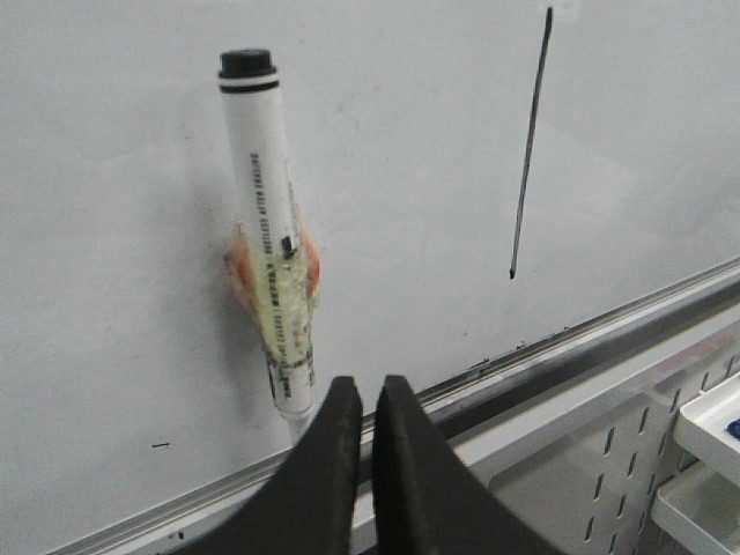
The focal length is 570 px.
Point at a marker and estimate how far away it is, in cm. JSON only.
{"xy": [266, 234], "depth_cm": 15.5}
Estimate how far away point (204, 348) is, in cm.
17.9
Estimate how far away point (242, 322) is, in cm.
18.4
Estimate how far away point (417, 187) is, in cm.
20.3
